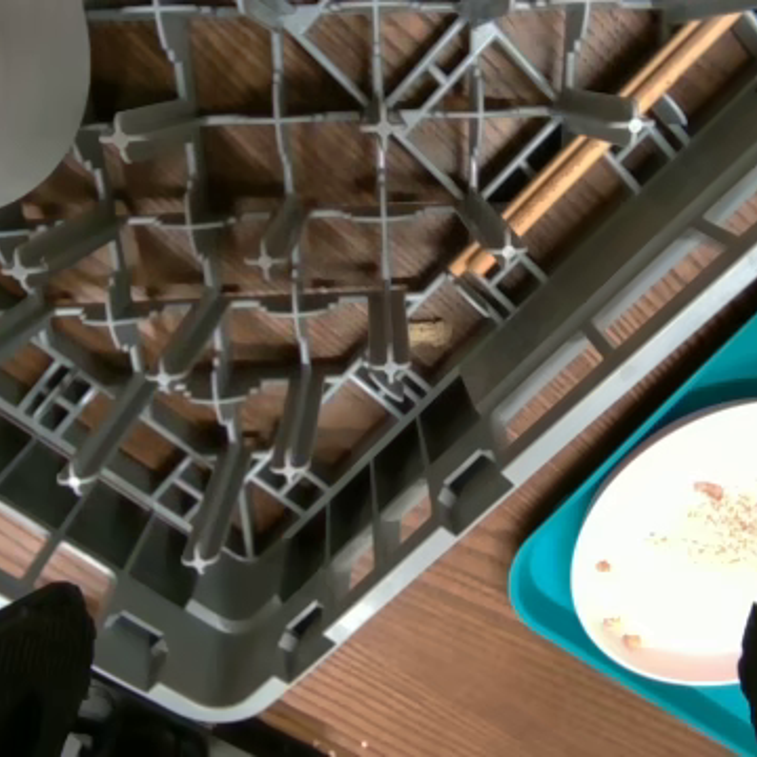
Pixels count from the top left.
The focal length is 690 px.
(1) What's the straight-line gap from fingertip to the plate at (747, 512)? (in cm)
Solution: About 32.6 centimeters straight-line.
